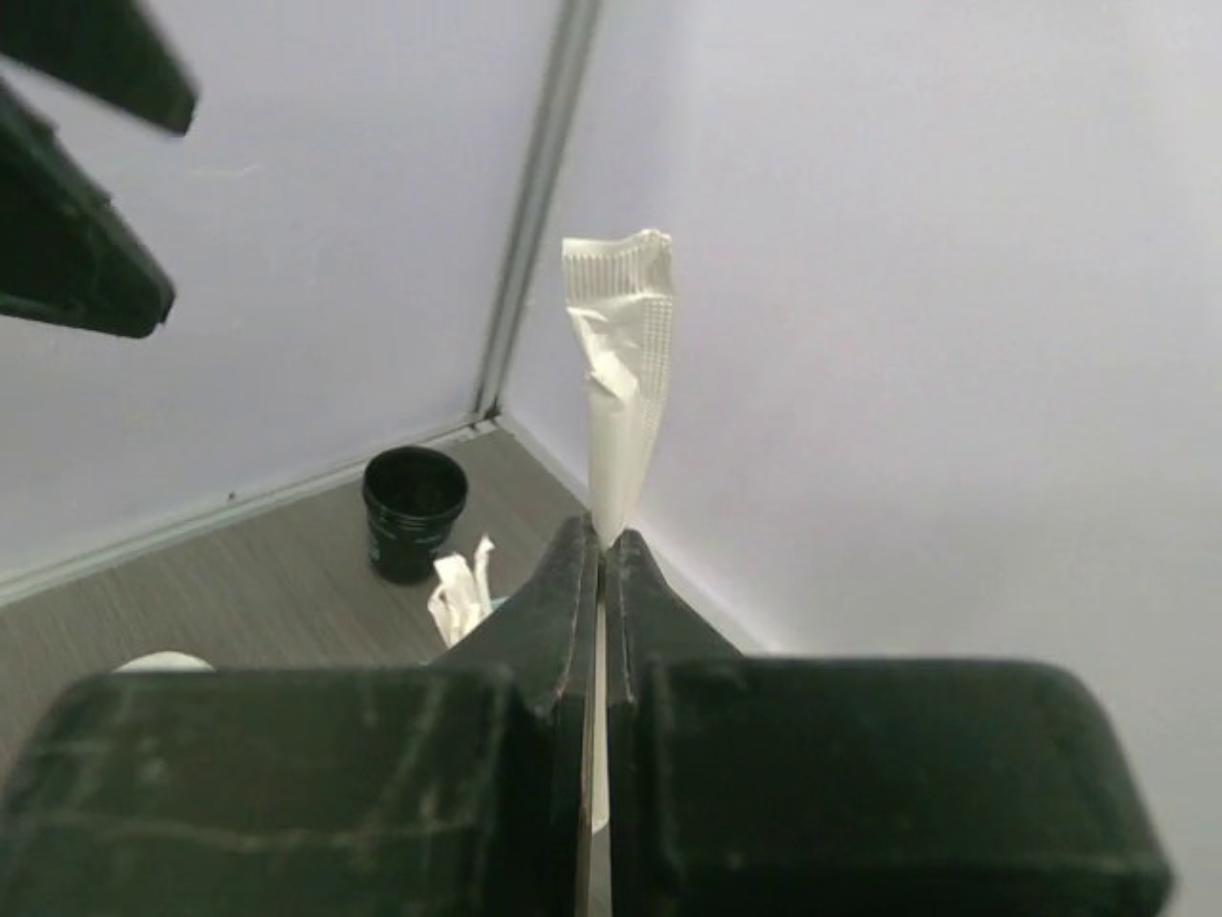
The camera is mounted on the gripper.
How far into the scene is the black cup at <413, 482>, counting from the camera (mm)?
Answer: 686 millimeters.
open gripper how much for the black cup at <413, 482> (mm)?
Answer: 75 millimeters.
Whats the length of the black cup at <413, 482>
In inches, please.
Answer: 4.7 inches.
